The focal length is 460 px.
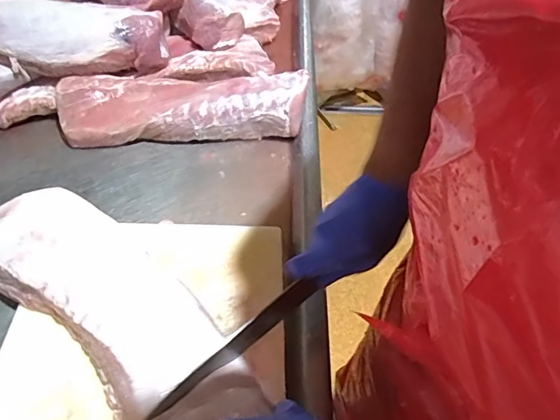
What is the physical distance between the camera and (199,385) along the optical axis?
416mm

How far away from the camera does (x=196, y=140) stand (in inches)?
29.19

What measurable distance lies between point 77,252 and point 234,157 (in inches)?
11.78

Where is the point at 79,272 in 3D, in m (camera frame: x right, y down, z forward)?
(-0.221, 0.068, 0.501)

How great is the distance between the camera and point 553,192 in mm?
180

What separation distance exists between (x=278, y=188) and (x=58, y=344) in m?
0.348

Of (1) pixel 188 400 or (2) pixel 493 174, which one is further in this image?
(1) pixel 188 400

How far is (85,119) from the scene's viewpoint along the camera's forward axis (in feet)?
2.357

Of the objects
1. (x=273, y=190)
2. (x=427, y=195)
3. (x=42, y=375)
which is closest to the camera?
(x=427, y=195)

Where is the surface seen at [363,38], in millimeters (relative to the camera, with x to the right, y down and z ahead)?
(327, -677, 1810)

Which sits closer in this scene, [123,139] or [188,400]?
[188,400]

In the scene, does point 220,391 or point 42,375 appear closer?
point 220,391

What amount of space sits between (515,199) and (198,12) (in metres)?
0.737

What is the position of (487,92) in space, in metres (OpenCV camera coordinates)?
(0.090, -0.052, 0.206)

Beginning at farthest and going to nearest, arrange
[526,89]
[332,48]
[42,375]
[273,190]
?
[332,48] → [273,190] → [42,375] → [526,89]

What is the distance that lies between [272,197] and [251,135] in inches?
5.23

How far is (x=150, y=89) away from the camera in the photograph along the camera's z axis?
0.743 metres

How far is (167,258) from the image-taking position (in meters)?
0.550

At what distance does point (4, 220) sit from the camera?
1.813 feet

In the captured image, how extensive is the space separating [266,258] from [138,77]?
40.4cm

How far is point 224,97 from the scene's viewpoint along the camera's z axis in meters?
0.718

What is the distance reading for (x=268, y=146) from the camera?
74.7cm

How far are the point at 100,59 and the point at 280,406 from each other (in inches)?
23.78
